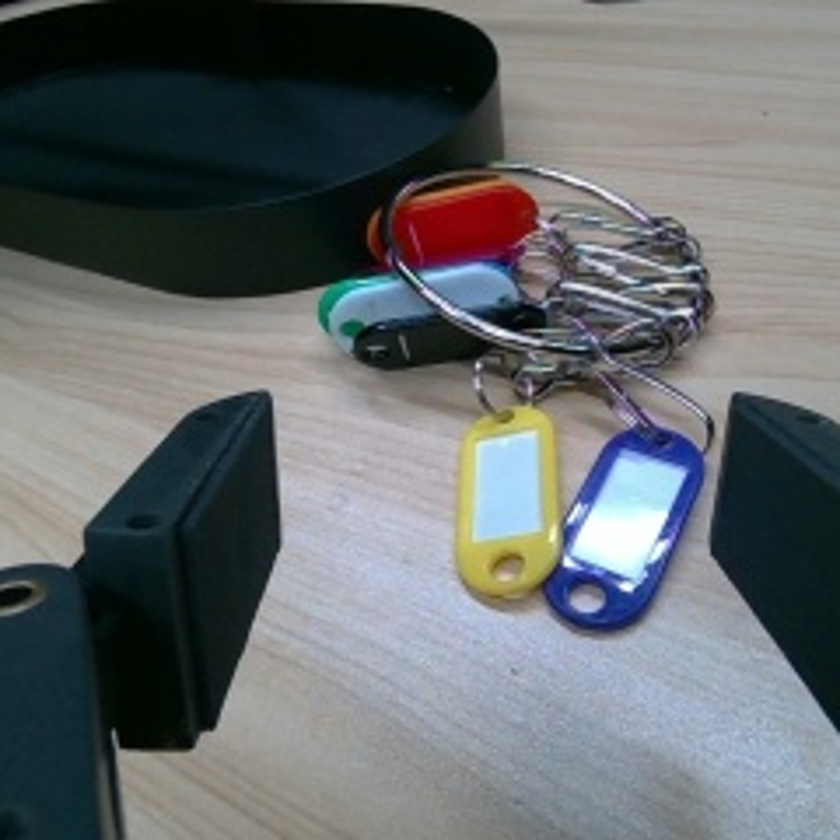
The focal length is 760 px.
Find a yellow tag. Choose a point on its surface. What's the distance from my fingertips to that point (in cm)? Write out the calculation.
Where the fingertips would meet: at (496, 464), depth ~ 11.2 cm
Yellow tag: at (505, 540), depth ~ 14.9 cm
Ahead = object depth - fingertip depth = 14.9 - 11.2 = 3.7 cm
Right of the fingertips ~ 0.5 cm
Down from the fingertips ~ 1.7 cm
Distance = sqrt(ahead**2 + right**2 + down**2) = sqrt(3.7**2 + 0.5**2 + 1.7**2) = 4.1 cm
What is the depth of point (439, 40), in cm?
29.3
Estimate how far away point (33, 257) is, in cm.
26.3
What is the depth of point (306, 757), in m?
0.130
